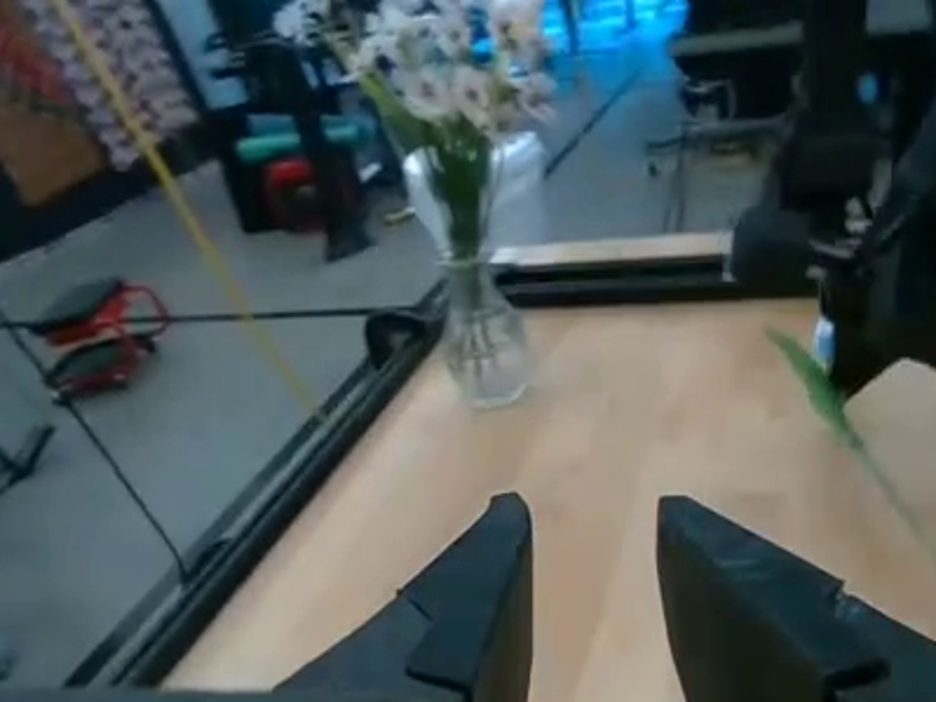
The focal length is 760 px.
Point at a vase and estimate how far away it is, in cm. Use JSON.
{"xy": [486, 353], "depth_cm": 63.0}
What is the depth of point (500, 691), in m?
0.076
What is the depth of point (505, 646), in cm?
7.6
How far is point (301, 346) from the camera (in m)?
3.299
